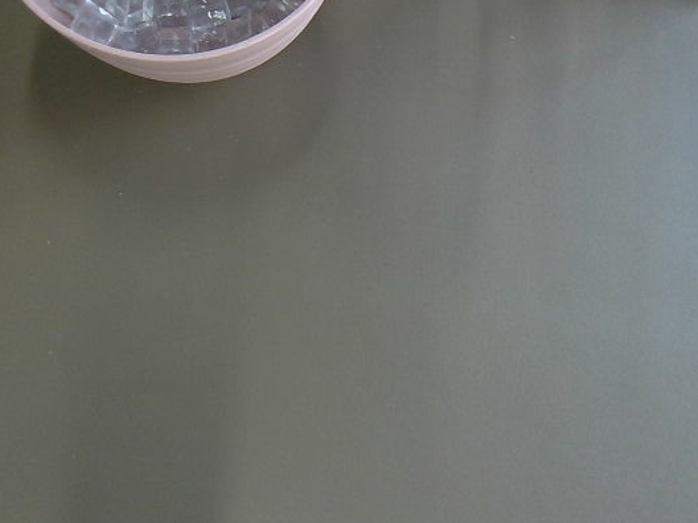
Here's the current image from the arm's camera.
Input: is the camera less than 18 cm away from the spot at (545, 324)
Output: no
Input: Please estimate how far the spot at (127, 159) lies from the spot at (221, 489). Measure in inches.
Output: 8.4 in
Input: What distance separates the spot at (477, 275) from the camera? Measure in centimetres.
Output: 39.5 cm
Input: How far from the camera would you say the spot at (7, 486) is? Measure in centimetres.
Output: 35.3 cm
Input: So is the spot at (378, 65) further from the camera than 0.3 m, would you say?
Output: yes
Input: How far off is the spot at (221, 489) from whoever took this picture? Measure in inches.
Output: 14.3 in
